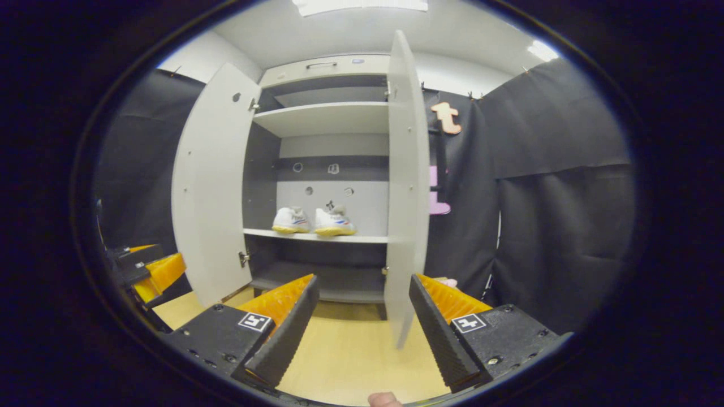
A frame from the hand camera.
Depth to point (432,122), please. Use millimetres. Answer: 977 millimetres
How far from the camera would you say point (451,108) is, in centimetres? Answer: 95.9 centimetres
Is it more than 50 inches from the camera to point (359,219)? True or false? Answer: false
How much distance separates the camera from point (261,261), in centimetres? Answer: 57.7 centimetres
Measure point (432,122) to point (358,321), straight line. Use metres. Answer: 1.239 metres
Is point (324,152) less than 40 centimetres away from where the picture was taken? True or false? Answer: false
